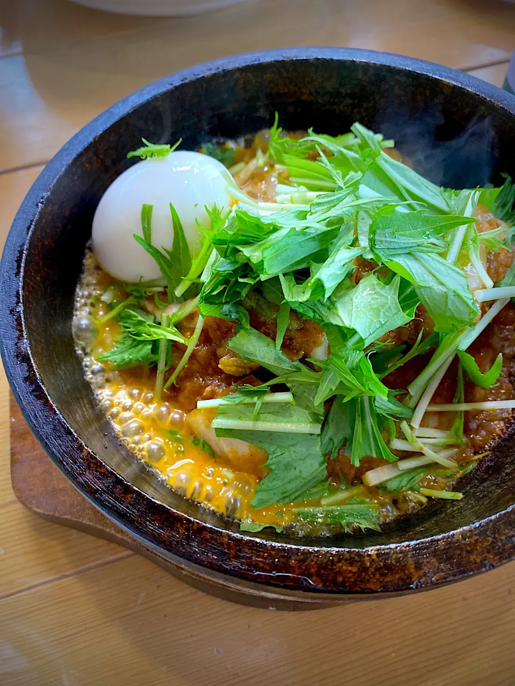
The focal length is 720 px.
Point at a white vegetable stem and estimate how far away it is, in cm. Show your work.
Location: (446, 365)
Edges: (411, 425), (503, 298)
Span in pixels = √((503 − 411)² + (425 − 298)²) = 157 px
True span ≈ 5.0 cm
Depth = focal length × true span ÷ span in pixels = 720 × 5.0 ÷ 157 = 22.9 cm
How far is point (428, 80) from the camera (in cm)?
25.8
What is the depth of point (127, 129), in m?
0.258
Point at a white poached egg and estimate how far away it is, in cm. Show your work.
Location: (159, 193)
Edges: (98, 260), (216, 159)
Span in pixels = √((216 − 98)² + (260 − 159)²) = 155 px
True span ≈ 5.5 cm
Depth = focal length × true span ÷ span in pixels = 720 × 5.5 ÷ 155 = 25.5 cm
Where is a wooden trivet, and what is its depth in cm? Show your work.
Location: (89, 520)
Edges: (12, 460), (317, 608)
Span in pixels = √((317 − 12)² + (608 − 460)²) = 339 px
True span ≈ 12.1 cm
Depth = focal length × true span ÷ span in pixels = 720 × 12.1 ÷ 339 = 25.7 cm
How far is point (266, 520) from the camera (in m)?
0.228
